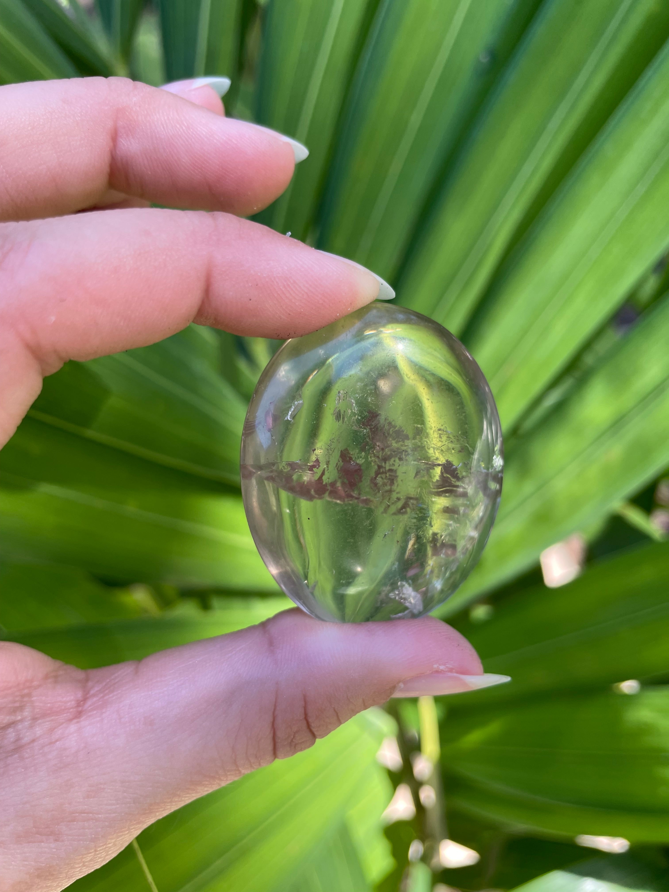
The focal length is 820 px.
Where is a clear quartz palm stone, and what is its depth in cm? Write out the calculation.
Pixel: (372, 466)
Edges: (358, 622), (383, 303)
Size in pixels = √((383 − 358)² + (622 − 303)²) = 320 px
Actual size ≈ 4.7 cm
Depth = focal length × actual size ÷ size in pixels = 820 × 4.7 ÷ 320 = 12.0 cm
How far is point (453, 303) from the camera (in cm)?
15.9
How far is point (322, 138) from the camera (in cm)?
15.5
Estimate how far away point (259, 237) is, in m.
0.133
